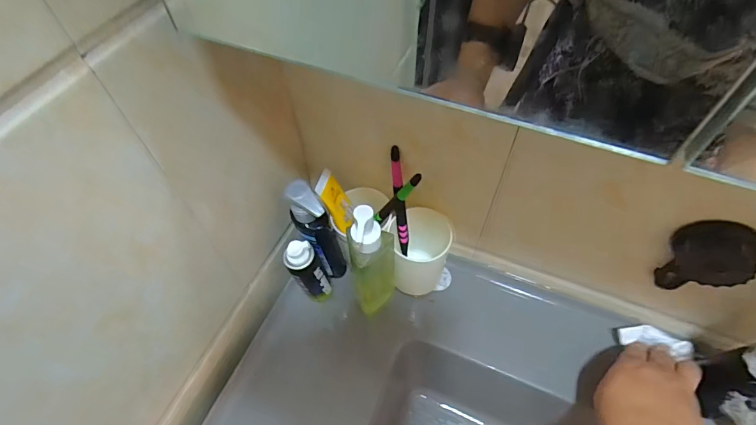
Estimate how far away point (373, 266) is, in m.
0.382
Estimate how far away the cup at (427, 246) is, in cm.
46.1
